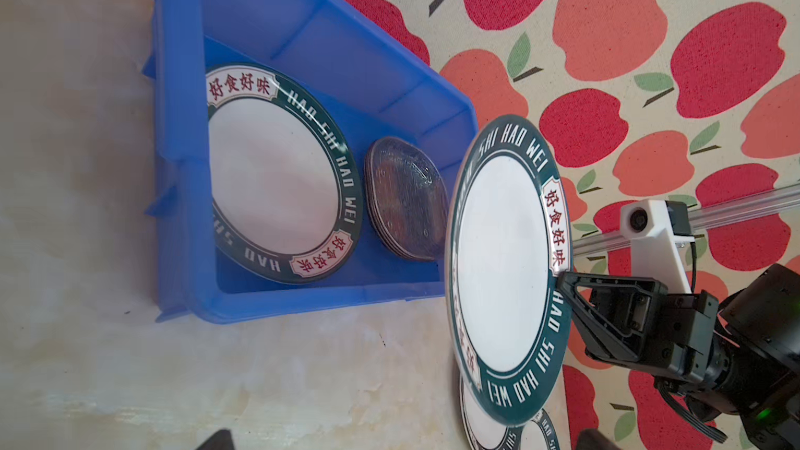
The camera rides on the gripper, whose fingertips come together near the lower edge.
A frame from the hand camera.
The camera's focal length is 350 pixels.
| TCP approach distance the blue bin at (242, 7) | 0.26 m. |
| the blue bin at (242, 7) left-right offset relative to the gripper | 0.12 m left. |
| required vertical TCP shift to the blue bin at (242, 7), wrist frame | 0.12 m up. |
